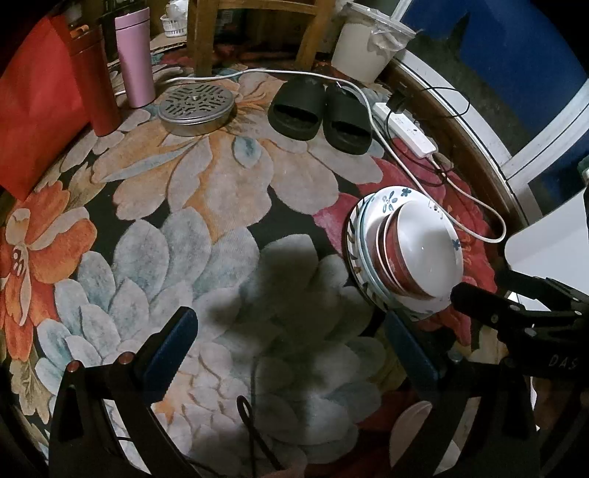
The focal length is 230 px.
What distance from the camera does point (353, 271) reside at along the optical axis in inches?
10.47

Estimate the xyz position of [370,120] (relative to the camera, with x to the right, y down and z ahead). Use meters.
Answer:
(0.162, -0.266, 0.409)

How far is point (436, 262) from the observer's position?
0.738ft

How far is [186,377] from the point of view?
197mm

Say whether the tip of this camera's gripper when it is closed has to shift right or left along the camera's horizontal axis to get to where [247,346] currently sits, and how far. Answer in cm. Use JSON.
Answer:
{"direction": "left", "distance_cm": 5.0}

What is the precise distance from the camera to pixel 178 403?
0.182m

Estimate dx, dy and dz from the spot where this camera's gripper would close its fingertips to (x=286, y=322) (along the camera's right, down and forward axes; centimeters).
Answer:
(-0.7, 5.4, 11.9)

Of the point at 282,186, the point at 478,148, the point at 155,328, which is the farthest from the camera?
the point at 478,148

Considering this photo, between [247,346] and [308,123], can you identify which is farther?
[308,123]

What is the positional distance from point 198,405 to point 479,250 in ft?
1.971

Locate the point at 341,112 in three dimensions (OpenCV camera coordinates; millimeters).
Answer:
(88, -245, 362)

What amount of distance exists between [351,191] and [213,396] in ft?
1.134

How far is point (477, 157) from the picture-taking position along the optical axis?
442 mm

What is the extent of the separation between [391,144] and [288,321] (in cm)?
43.2

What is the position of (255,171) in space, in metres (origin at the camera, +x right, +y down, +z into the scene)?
(-0.056, -0.109, 0.318)

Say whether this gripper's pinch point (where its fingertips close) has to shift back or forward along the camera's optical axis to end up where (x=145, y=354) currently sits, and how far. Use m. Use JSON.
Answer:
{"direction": "back", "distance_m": 0.063}

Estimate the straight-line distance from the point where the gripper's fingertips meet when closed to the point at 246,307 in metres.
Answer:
0.131

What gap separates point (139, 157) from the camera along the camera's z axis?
0.280 meters

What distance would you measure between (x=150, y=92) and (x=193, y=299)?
0.412 meters

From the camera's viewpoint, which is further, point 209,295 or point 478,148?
point 478,148

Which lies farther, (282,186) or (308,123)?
(308,123)

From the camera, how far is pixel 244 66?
445mm

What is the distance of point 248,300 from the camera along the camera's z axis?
0.817ft

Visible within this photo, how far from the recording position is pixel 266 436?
189 mm

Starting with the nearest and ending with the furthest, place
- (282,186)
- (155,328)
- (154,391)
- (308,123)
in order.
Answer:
1. (154,391)
2. (155,328)
3. (282,186)
4. (308,123)

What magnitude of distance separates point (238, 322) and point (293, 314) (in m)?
0.064
